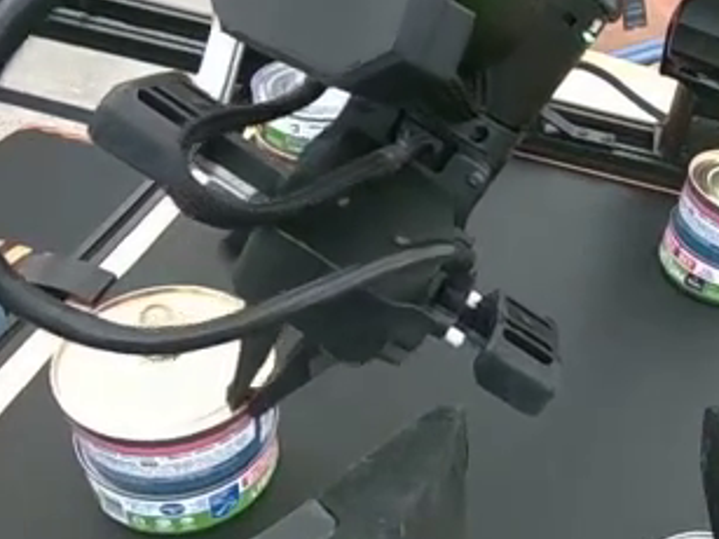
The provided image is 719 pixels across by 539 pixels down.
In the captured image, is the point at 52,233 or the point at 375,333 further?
the point at 52,233

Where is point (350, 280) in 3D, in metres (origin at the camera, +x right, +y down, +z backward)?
(-0.002, 0.003, -0.207)

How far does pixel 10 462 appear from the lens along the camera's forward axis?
0.382 m

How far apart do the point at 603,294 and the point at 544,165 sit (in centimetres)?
15.6

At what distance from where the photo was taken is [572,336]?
1.489 ft

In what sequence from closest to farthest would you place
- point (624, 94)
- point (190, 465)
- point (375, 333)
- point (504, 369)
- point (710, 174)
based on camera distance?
point (375, 333) → point (504, 369) → point (190, 465) → point (710, 174) → point (624, 94)

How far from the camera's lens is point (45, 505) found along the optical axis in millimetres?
364

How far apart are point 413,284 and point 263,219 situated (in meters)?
0.057

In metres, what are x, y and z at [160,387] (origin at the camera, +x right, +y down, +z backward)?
(-0.077, 0.048, -0.323)

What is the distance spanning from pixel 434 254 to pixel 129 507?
0.643 feet

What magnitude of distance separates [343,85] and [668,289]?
38.7 cm

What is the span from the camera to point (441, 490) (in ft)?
0.286

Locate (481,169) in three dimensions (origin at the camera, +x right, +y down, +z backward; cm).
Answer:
(3.9, -3.2, -24.0)

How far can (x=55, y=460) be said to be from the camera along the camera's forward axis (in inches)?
15.07

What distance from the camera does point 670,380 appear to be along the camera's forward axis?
428mm

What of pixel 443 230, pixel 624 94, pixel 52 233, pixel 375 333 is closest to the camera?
pixel 375 333

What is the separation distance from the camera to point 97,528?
35.6 centimetres

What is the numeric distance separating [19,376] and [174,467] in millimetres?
141

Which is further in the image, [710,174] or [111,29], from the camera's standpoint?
[111,29]

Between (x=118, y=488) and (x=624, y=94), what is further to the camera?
(x=624, y=94)

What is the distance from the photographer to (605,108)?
2.177ft

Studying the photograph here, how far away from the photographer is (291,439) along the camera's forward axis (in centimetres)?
39.2

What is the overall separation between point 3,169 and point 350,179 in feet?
6.133
